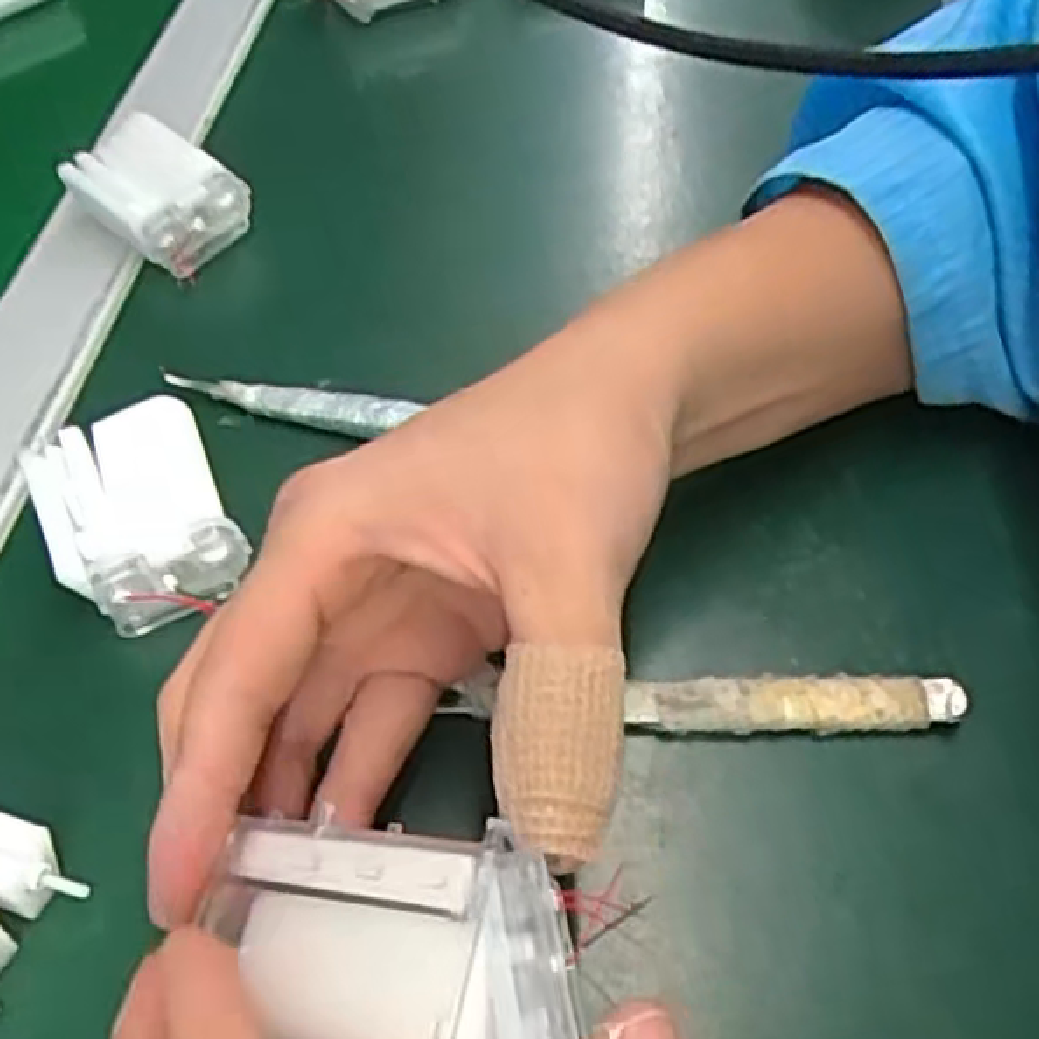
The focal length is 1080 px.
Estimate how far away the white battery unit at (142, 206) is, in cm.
36.3
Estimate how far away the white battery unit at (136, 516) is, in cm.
27.8
